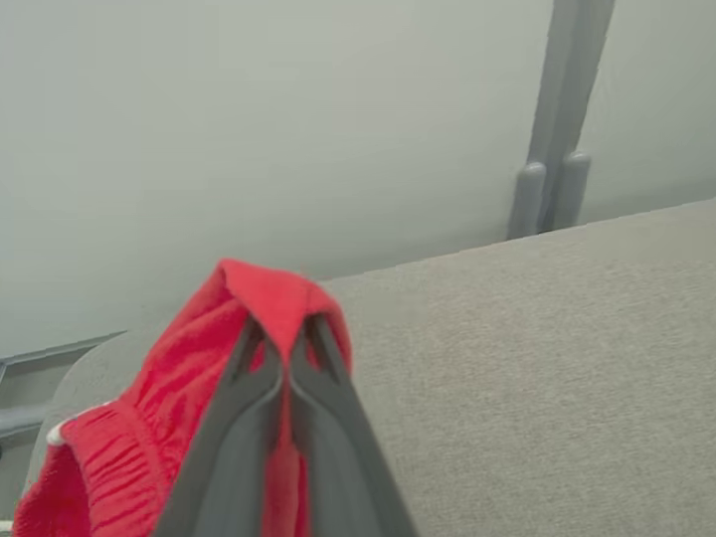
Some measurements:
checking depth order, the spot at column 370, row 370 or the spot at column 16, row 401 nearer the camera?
The nearer one is the spot at column 370, row 370.
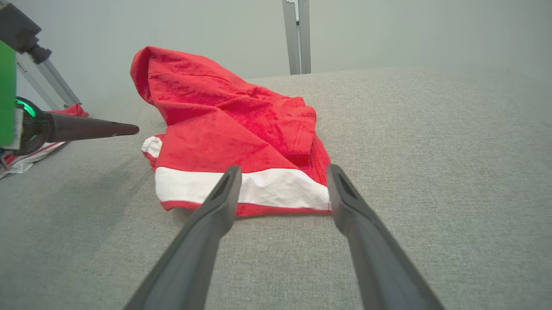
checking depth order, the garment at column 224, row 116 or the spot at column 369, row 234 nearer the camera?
The nearer one is the spot at column 369, row 234.
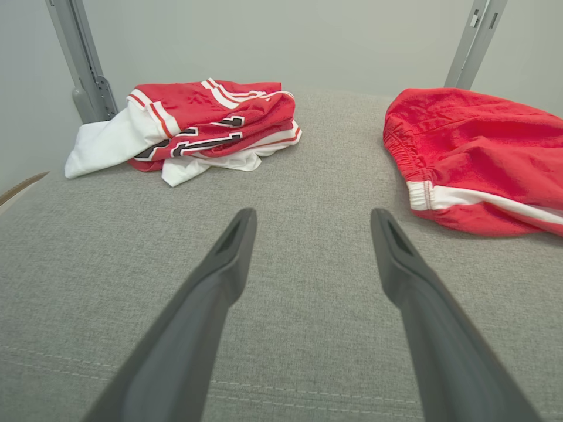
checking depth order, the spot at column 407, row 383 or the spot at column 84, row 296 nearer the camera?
The nearer one is the spot at column 407, row 383.
